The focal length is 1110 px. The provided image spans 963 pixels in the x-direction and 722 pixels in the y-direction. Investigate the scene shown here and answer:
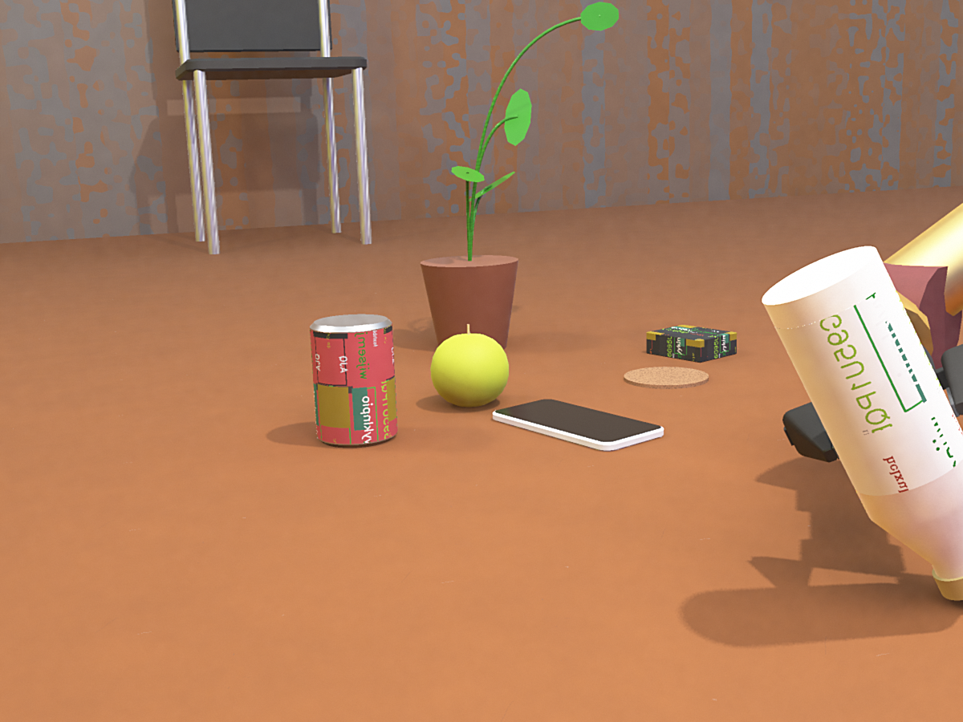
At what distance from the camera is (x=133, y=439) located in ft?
3.416

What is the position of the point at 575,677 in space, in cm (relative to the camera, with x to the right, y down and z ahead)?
(4.8, 16.1, 56.2)

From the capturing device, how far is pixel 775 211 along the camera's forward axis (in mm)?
3371

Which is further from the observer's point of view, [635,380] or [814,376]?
[635,380]

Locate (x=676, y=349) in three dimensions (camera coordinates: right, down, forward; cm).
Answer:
(23.1, -1.4, 131.0)

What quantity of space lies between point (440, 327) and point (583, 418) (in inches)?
15.65

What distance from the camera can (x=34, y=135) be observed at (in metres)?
3.168

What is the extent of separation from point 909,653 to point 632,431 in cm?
42.1

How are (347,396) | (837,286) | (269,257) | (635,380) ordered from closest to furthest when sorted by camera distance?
(837,286) < (347,396) < (635,380) < (269,257)

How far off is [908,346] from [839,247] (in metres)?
1.895

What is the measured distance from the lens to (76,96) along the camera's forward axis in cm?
318.5

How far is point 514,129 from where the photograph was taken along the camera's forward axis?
1.342 meters

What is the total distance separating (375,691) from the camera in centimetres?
55.5

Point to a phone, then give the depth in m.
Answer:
[579,424], 1.007 m

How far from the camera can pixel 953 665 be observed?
0.561 m

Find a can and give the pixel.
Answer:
[354, 380]

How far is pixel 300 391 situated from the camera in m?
1.210

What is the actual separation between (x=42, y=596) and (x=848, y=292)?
0.509 meters

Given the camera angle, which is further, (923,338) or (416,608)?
(923,338)
